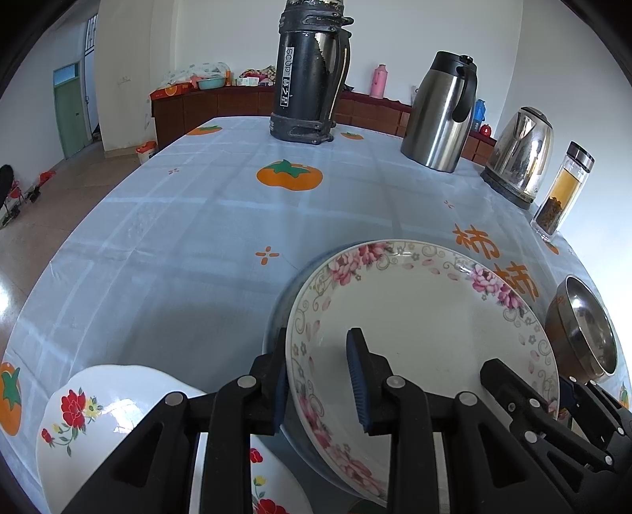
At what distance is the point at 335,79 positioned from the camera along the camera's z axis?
341mm

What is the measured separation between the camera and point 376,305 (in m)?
0.150

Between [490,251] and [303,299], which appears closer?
[303,299]

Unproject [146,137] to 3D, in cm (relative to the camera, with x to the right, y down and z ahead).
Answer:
(-199.1, -145.2, 210.5)

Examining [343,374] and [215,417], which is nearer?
[215,417]

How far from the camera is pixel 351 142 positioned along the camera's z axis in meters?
0.462

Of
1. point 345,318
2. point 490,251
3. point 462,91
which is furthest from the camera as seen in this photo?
point 462,91

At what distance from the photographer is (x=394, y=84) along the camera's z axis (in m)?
1.834

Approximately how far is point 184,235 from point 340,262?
15.5 cm

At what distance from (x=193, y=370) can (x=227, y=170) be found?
10.68 inches

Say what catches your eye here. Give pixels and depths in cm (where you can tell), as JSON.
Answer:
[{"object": "wooden sideboard", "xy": [236, 102], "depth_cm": 178.9}, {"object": "tablecloth", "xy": [196, 221], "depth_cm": 22.6}, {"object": "electric kettle", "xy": [521, 154]}, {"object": "dark thermos", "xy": [311, 74], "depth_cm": 33.6}, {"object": "steel bowl", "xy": [585, 328]}, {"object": "glass tea bottle", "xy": [563, 189]}]

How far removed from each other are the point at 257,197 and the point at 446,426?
0.266 metres

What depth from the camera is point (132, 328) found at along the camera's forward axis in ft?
0.441

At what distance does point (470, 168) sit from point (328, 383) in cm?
65.2

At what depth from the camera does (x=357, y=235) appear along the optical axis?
0.235 metres

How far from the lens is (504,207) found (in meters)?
0.380

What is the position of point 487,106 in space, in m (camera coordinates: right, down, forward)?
(1.790, -1.635, 1.721)

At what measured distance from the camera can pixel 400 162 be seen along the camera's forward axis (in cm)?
41.6
